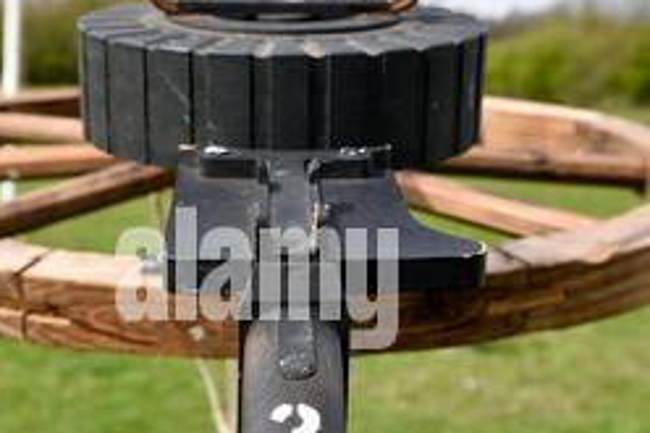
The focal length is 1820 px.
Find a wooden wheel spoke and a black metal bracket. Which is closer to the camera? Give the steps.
Wooden wheel spoke: pixel (58, 200), depth ≈ 122.5 cm
Black metal bracket: pixel (302, 234), depth ≈ 85.1 cm
Comparison: 85.1 < 122.5
Closer: black metal bracket
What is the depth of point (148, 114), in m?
1.012
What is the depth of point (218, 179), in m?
0.943
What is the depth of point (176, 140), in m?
1.007
